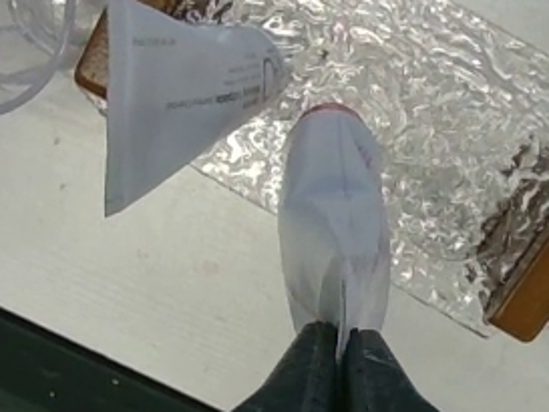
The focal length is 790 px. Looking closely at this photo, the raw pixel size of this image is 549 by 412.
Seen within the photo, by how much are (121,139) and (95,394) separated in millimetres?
256

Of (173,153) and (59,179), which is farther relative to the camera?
(59,179)

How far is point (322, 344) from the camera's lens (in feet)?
0.420

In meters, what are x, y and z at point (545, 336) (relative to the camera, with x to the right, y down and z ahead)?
(0.130, 0.063, 0.368)

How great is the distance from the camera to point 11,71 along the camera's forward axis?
0.325 meters

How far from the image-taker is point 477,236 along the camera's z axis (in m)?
0.349

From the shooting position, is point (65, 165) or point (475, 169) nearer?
point (475, 169)

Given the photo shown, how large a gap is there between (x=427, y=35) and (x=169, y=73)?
16.7 centimetres

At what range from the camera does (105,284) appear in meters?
0.393

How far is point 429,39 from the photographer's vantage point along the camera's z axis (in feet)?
1.108

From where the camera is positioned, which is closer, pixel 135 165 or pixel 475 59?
pixel 135 165

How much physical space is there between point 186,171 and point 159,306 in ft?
0.228

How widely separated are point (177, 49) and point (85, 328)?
9.12 inches

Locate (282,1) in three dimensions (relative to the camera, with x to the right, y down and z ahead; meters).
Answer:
(0.004, -0.087, 0.341)

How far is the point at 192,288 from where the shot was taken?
38.7 cm

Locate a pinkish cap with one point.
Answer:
[334, 111]

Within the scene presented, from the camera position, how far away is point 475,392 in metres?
0.381

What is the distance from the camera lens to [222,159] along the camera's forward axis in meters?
0.365
